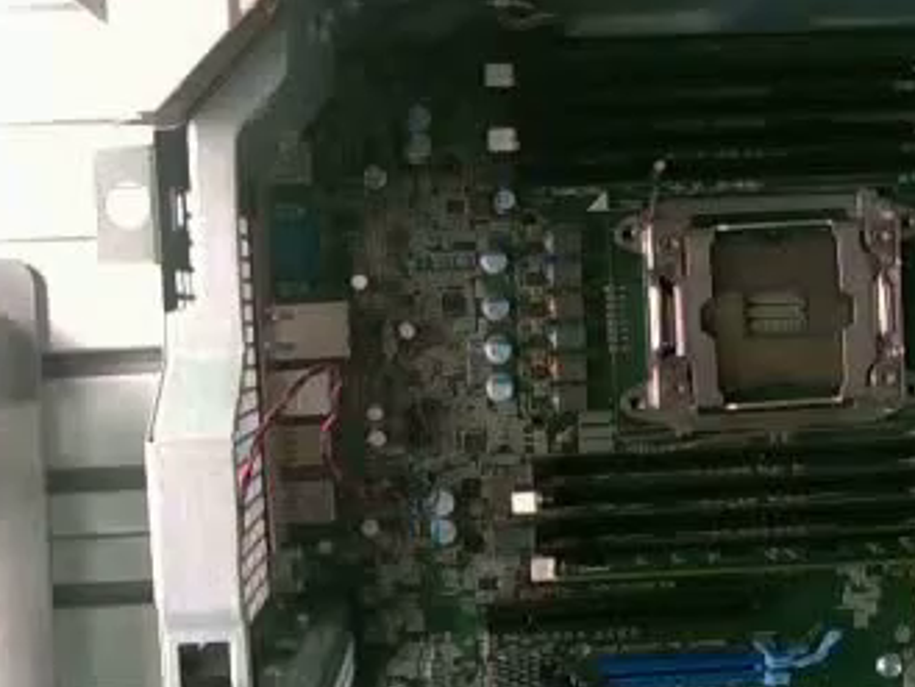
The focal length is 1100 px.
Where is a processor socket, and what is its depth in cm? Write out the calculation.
Pixel: (771, 293)
Edges: (646, 316), (899, 307)
Size in pixels = √((899 − 646)² + (316 − 307)²) = 253 px
Physical size ≈ 8.4 cm
Depth = focal length × physical size / size in pixels = 1100 × 8.4 / 253 = 36.5 cm
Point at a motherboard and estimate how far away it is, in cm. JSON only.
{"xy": [724, 385], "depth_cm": 36.0}
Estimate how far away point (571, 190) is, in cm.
35.9
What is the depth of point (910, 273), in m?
0.365
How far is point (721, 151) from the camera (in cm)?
36.0
